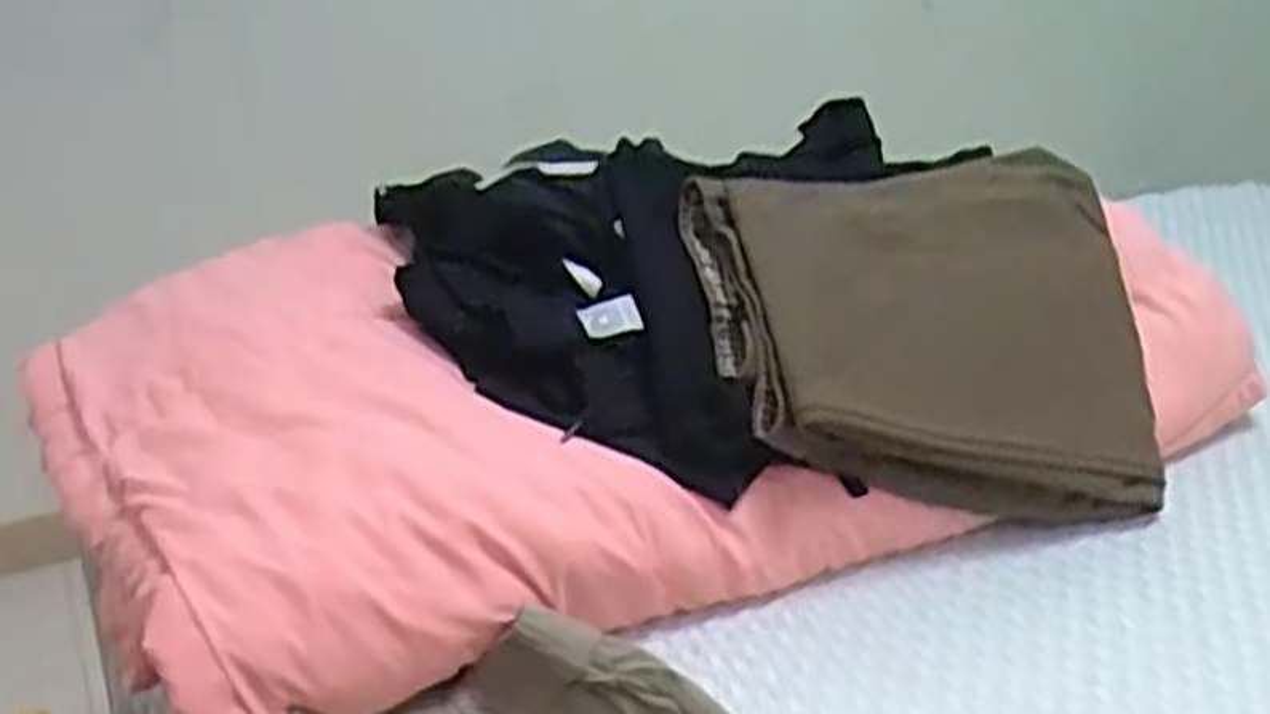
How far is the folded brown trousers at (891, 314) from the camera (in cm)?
86.6
